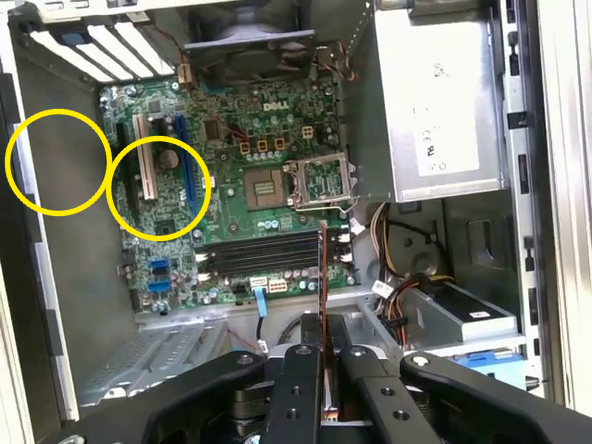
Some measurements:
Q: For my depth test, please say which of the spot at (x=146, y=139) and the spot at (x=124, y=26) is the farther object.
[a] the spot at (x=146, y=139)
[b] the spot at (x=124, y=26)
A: a
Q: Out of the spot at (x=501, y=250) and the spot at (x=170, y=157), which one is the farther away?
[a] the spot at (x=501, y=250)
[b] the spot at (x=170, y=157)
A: b
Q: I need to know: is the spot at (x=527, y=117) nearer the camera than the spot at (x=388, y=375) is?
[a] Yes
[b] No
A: b
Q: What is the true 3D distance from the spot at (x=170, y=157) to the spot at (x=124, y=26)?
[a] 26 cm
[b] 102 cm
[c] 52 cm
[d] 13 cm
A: d
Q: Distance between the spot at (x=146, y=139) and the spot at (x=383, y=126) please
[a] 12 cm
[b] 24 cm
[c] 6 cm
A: b
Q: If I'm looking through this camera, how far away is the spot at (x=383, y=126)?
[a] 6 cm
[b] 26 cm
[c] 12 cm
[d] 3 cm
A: b
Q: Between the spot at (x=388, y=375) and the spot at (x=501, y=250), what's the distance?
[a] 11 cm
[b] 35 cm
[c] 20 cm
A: c
